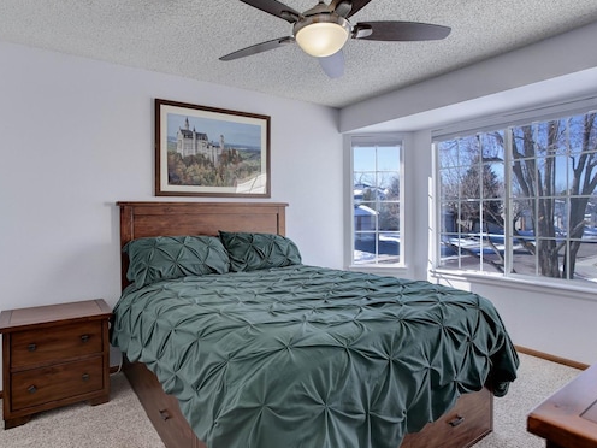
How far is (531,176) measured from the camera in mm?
3622

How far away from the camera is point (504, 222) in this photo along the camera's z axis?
12.6 feet

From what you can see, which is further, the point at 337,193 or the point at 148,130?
the point at 337,193

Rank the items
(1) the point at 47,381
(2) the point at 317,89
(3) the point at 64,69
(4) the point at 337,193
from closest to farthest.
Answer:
(1) the point at 47,381 < (3) the point at 64,69 < (2) the point at 317,89 < (4) the point at 337,193

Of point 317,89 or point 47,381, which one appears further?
point 317,89

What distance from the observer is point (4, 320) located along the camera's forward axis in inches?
95.0

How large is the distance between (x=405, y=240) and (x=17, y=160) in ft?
12.7

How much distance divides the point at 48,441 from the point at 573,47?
4.08 meters

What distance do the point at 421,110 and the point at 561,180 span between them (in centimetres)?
136

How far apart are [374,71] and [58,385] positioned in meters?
3.36

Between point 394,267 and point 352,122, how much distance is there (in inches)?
70.6

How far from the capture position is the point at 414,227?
15.2ft

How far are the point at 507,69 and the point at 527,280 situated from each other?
1.91 metres

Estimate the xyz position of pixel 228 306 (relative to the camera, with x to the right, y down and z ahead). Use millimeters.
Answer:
(-365, 425, 1999)

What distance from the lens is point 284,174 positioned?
4176mm

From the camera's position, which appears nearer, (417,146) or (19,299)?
(19,299)

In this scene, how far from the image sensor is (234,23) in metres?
2.47

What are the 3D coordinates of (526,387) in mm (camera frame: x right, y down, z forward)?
(1671, 1193, 2880)

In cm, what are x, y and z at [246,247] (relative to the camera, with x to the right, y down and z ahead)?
(-46, 20, 336)

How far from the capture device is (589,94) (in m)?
3.11

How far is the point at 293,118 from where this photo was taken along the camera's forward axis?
4.22 metres

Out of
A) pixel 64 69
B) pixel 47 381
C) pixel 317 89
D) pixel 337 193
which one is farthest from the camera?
pixel 337 193

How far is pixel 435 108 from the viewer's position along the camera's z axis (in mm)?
3581
